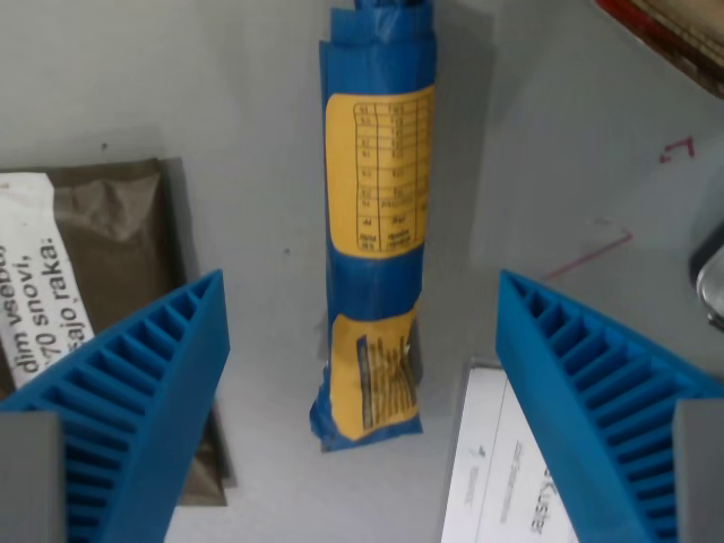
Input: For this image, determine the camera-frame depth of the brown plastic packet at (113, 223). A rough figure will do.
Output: roughly 24 cm
